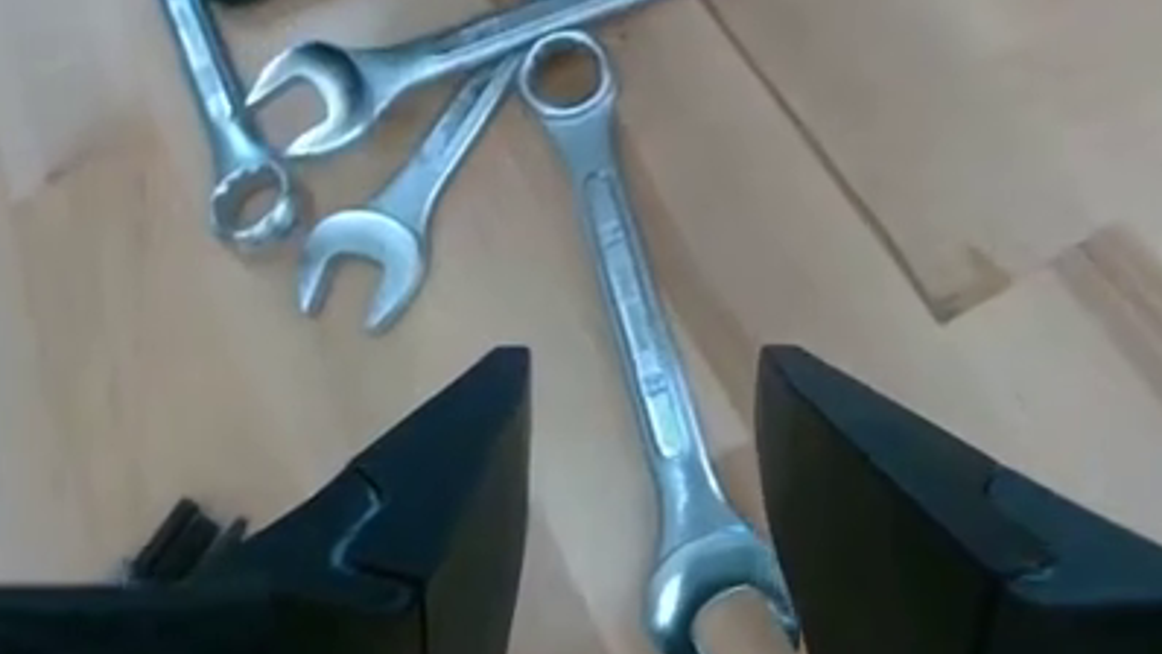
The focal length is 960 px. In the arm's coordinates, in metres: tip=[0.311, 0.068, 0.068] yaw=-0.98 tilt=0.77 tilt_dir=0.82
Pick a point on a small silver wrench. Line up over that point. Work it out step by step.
Small silver wrench: at (716, 562)
Going straight down, the gripper lands at: (730, 480)
Error right in the picture ≈ -0.003 m
Error up in the picture ≈ -0.015 m
Picture right, in the arm's axes = (cos(yaw), sin(yaw)) = (cos(-0.98), sin(-0.98)) = (0.557, -0.830)
Picture up, in the arm's axes = (-sin(yaw), cos(yaw)) = (0.830, 0.557)
Move = error right × picture right + error up × picture up = -0.003 × (0.557, -0.830) + (-0.015) × (0.830, 0.557) = (-0.014, -0.006) m
Target = tip + move = (0.311, 0.068) + (-0.014, -0.006) = (0.297, 0.062) m
Distance to move = √((-0.014)² + (-0.006)²) = 0.015 m
Already lined up (within 0.02 m)? 0.015 < 0.02, so yes
